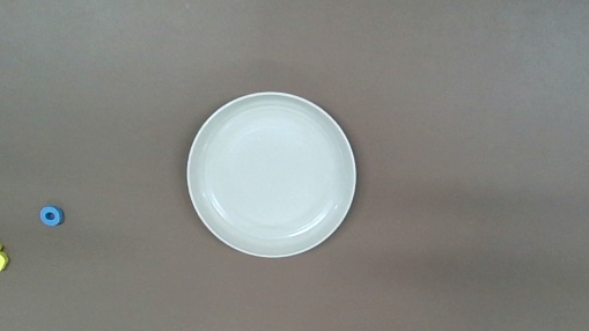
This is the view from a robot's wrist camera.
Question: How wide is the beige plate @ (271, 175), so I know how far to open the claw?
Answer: 20.1 cm

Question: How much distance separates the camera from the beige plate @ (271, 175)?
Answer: 54.9 cm

